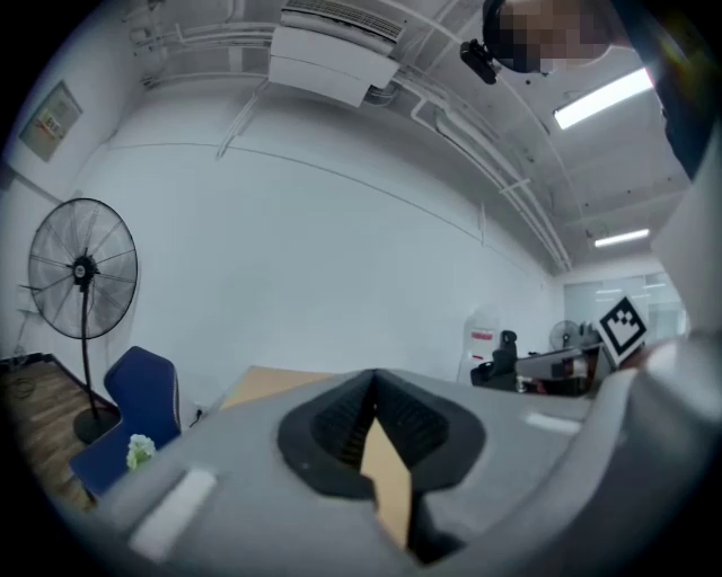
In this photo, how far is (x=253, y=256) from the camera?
89.3 cm

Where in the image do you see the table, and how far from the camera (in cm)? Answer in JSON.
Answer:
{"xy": [276, 384], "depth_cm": 67.6}

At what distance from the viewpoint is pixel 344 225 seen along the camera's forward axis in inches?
45.11

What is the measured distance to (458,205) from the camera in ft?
5.662

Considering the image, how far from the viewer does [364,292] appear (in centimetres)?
114.7

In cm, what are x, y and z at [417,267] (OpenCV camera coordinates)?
(40.8, -15.5, 135.3)

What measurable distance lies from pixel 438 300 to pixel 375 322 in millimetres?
628

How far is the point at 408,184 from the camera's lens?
145.0 cm

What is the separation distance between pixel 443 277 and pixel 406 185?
3.061ft

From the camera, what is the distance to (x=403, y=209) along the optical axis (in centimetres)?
137.2

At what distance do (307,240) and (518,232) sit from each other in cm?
349.1

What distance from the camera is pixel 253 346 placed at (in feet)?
2.753

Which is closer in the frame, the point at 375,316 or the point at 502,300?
the point at 375,316

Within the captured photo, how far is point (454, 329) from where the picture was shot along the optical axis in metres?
1.454

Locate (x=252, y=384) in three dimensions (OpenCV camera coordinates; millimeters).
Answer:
(-517, 440, 608)

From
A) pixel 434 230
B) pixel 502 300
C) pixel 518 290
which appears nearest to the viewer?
pixel 434 230

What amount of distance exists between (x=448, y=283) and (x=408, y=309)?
516 mm

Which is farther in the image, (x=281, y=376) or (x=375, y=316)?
(x=375, y=316)
